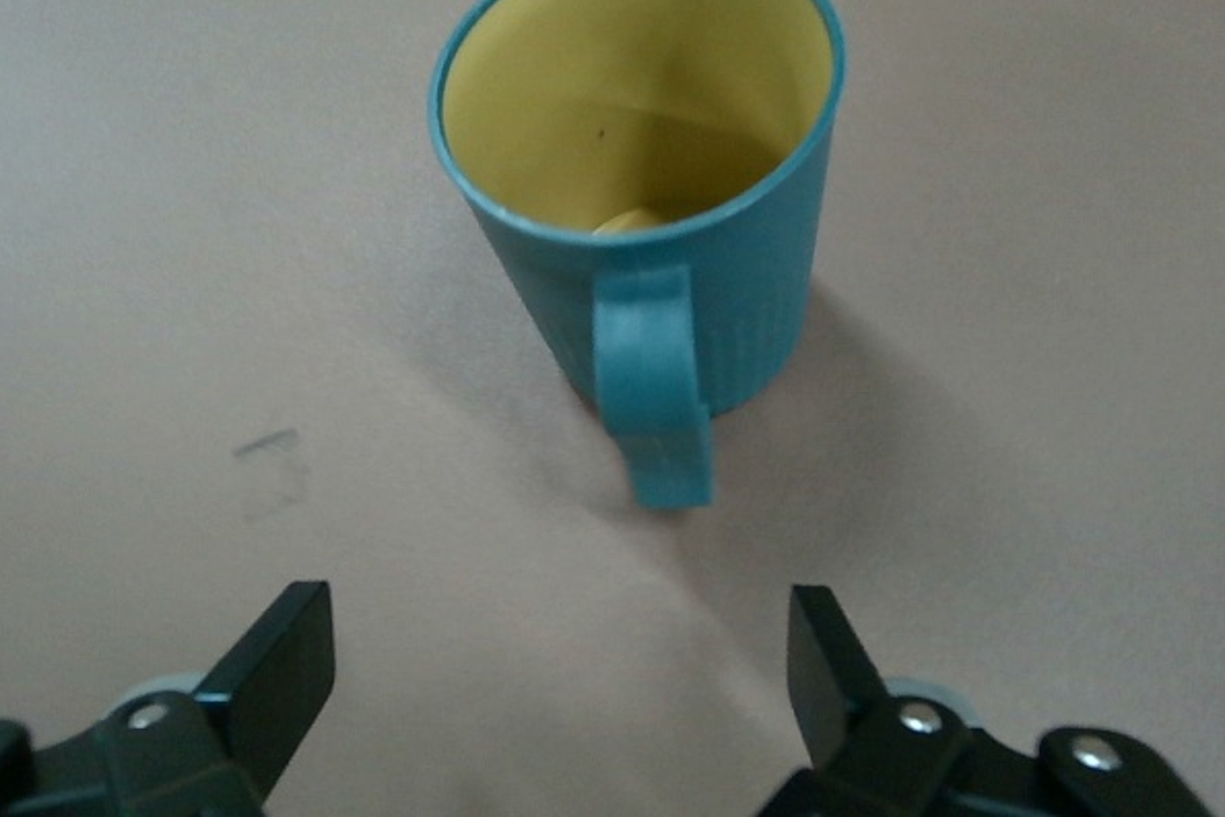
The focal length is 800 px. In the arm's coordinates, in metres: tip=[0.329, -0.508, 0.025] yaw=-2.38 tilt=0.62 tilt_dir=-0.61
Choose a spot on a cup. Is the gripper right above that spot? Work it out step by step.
Cup: pixel (634, 100)
Spot straight below the gripper: (592, 656)
Error right in the image: about 0.022 m
Error up in the image: about 0.131 m
Image right, in the arm's axes = (cos(yaw), sin(yaw)) = (cos(-2.38), sin(-2.38)) = (-0.724, -0.690)
Image up, in the arm's axes = (-sin(yaw), cos(yaw)) = (0.690, -0.724)
Move = error right * image right + error up * image up = 0.022 * (-0.724, -0.690) + 0.131 * (0.690, -0.724) = (0.074, -0.110) m
Target = tip + move = (0.329, -0.508) + (0.074, -0.110) = (0.403, -0.618) m
Distance to move = sqrt(0.074^2 + (-0.110)^2) = 0.133 m
Lined up (within 0.02 m)? 0.133 >= 0.02, so no
